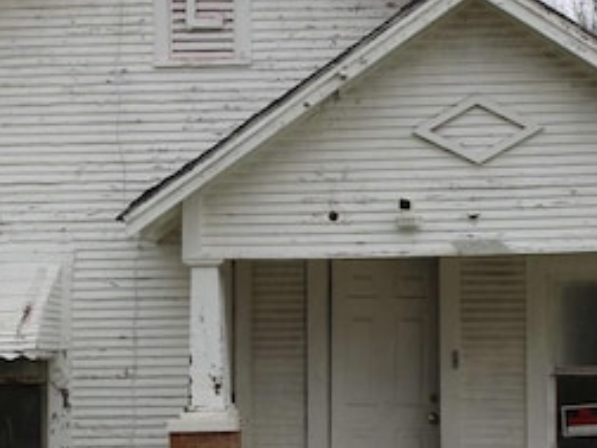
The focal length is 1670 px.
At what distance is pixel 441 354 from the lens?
13.8 meters

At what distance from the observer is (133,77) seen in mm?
13700

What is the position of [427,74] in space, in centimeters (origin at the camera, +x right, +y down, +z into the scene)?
(92, -107, 1199)

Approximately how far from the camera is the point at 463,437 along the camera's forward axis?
13.6 meters

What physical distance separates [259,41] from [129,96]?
1.15 meters

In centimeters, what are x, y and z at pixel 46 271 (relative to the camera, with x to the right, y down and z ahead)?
(-202, 38, 1345)

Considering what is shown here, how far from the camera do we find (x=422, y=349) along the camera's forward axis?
14049mm

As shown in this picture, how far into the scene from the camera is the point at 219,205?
39.8 feet

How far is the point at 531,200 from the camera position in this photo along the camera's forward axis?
38.8 feet

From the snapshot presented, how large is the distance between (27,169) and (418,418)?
383 centimetres

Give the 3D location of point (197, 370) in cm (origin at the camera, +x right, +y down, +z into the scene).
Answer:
(-73, 107, 1215)

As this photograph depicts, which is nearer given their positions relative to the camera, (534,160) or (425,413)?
(534,160)

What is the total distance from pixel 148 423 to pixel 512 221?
11.7 feet

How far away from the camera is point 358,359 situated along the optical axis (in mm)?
13971

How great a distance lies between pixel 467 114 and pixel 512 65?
47cm

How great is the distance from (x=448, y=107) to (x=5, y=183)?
389cm

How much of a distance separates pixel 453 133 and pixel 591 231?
1.19 m

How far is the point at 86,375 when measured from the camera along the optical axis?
1350 centimetres

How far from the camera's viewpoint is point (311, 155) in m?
12.1
